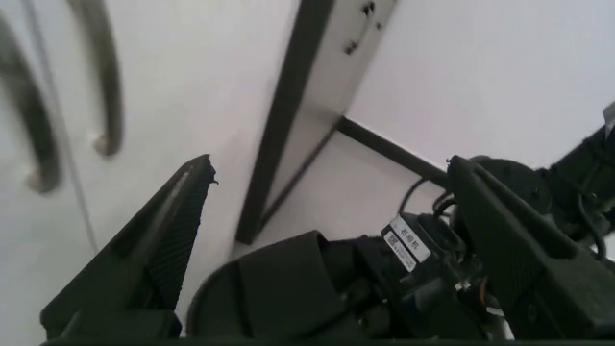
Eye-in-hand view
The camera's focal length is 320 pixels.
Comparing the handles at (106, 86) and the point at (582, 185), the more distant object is the point at (582, 185).
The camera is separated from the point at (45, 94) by 17.7 centimeters.
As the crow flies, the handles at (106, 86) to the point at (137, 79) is 3.1 centimeters.
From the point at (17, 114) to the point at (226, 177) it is 32.1 centimeters.
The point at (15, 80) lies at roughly 15.9 centimeters from the camera.
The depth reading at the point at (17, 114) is 16.6 centimeters.
